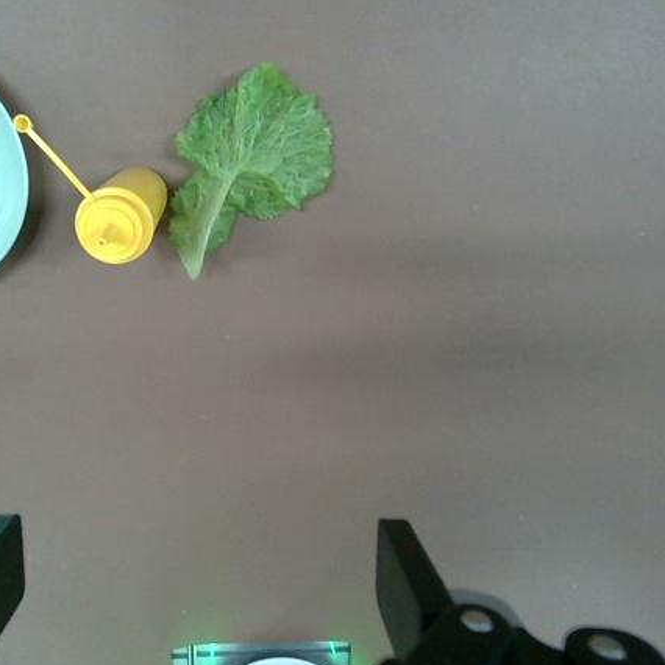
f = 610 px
For the yellow squeeze bottle at (120,217) to come early in a sideways sweep across the picture, which side should the sweep start on, left or right?
left
Which way, left or right, should the view swing so the shot moves off the green lettuce leaf and onto the yellow squeeze bottle at (120,217)?
left
